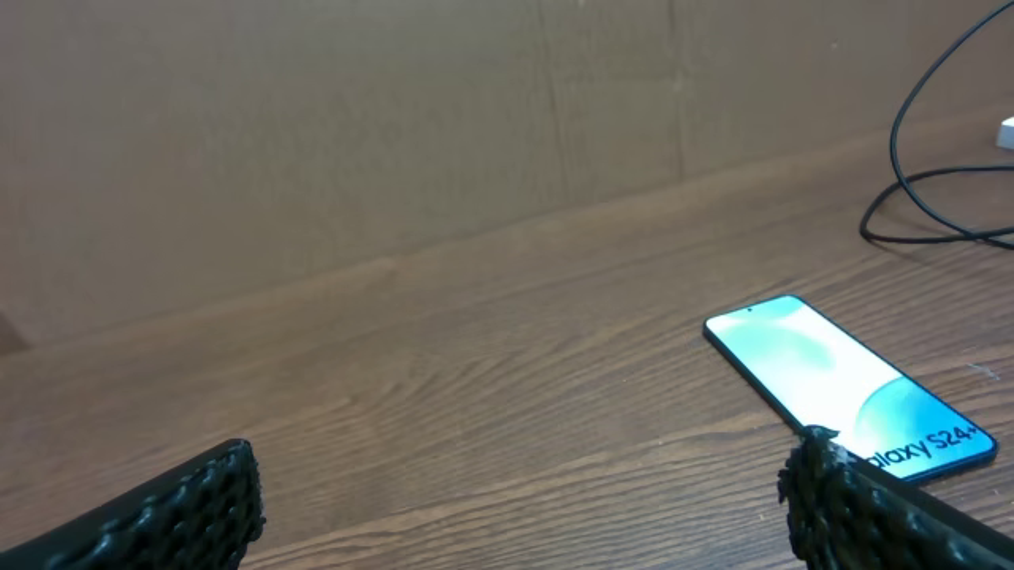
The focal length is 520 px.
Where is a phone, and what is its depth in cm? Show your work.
Pixel: (826, 380)
Endpoints: (727, 313), (950, 473)
Size in the image = √((950 - 727)² + (473 - 313)²) = 274 px
Real size ≈ 15.5 cm
Depth = focal length × real size / size in the image = 520 × 15.5 / 274 = 29.4 cm
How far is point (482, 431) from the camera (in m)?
0.337
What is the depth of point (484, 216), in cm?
62.0
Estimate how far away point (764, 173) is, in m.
0.598
